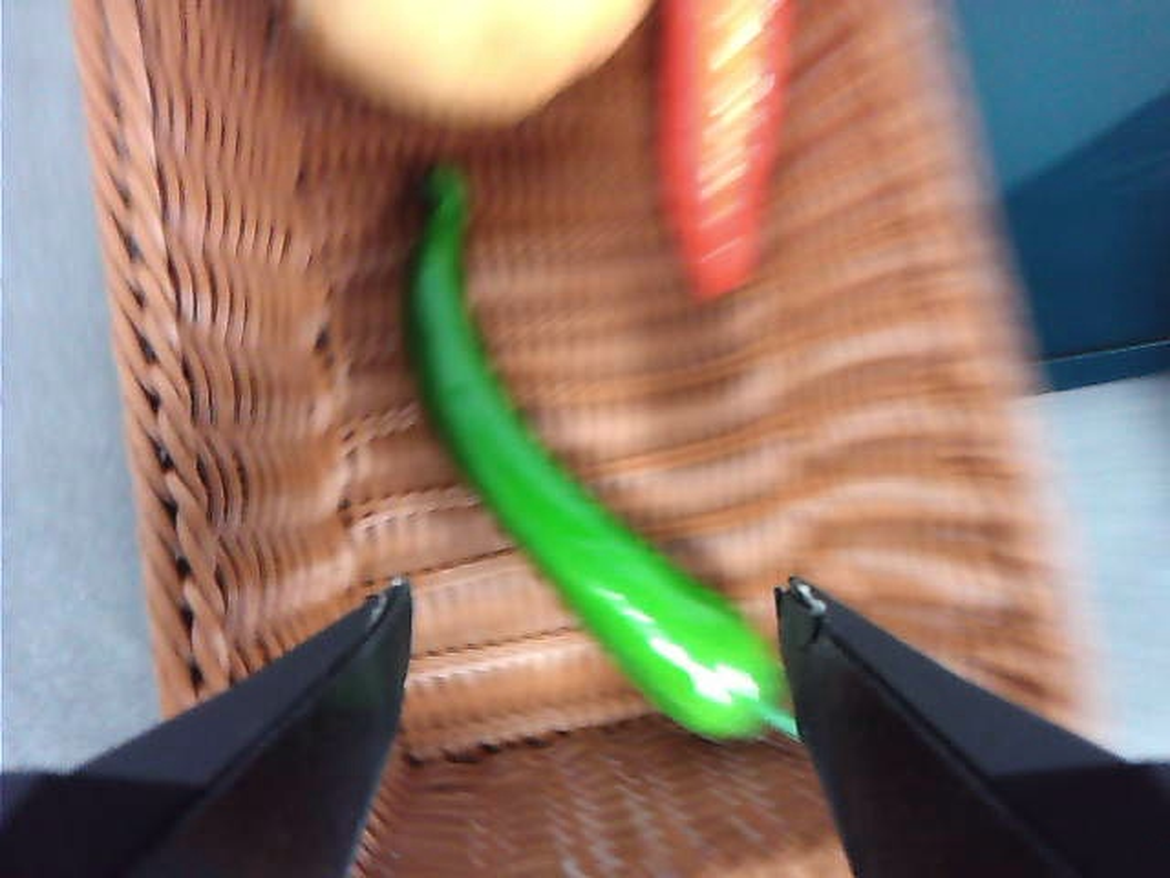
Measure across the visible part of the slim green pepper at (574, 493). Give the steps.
Actual size ≈ 14.6 cm
Edges: (415, 256), (740, 739)
Size in the image = √((740 − 415)² + (739 − 256)²) = 582 px
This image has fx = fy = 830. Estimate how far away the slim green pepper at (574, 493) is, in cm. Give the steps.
Depth = focal length × actual size ÷ size in the image = 830 × 14.6 ÷ 582 = 20.8 cm
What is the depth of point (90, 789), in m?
0.061
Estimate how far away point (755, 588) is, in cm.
23.4
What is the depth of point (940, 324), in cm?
20.3
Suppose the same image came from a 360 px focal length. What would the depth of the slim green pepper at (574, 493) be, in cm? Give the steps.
Depth = focal length × actual size ÷ size in the image = 360 × 14.6 ÷ 582 = 9.0 cm
